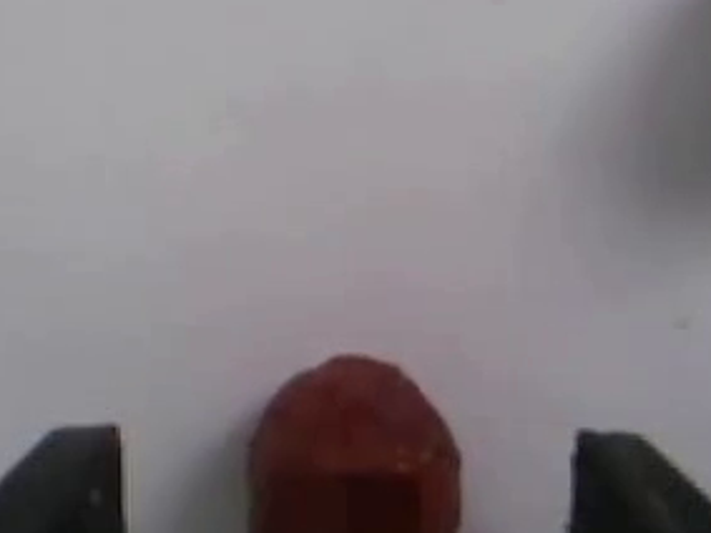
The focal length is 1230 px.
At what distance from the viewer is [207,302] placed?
13.9 centimetres

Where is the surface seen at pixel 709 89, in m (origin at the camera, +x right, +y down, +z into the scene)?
(0.038, -0.019, 0.133)

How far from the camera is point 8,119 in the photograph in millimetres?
138

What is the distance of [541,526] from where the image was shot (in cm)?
14.0

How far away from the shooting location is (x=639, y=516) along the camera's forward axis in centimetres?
9.9

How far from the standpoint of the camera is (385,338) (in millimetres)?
139

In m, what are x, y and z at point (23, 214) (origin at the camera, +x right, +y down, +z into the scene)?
(-0.038, -0.006, 0.140)

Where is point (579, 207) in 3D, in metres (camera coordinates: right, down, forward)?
(0.025, -0.007, 0.136)

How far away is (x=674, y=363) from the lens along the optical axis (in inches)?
5.39

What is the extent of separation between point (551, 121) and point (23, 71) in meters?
0.059

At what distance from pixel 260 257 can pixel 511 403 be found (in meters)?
0.032

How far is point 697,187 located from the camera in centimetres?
13.4

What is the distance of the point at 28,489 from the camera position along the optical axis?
101mm

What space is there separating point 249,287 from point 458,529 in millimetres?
35

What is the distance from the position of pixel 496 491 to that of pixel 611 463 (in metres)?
0.033

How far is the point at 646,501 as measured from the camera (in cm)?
10.2
